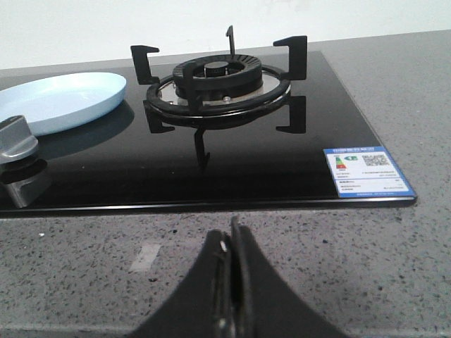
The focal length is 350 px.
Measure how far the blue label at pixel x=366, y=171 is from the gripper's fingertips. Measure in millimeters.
Approx. 166 mm.
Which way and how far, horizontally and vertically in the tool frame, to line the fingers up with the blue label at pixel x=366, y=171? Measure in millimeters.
97 mm right / 23 mm down.
